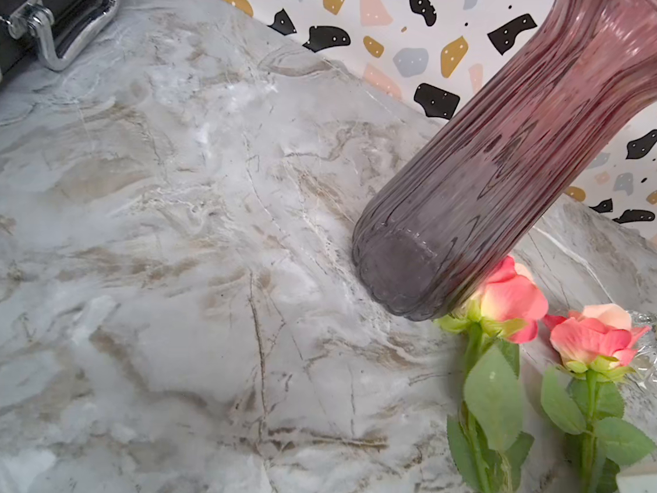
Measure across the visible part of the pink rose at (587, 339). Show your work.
Actual size ≈ 6.0 cm
Edge pixels: (572, 372), (605, 304)
Apparent size = √((605 - 572)² + (372 - 304)²) = 76 px
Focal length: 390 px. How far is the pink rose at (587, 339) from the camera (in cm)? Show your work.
Distance from the camera = focal length × actual size / apparent size = 390 × 6.0 / 76 = 30.8 cm
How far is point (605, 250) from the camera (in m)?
0.499
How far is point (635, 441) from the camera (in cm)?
29.9
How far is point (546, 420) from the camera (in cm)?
31.7
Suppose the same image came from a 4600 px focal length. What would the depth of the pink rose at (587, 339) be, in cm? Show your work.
Distance from the camera = focal length × actual size / apparent size = 4600 × 6.0 / 76 = 363.2 cm
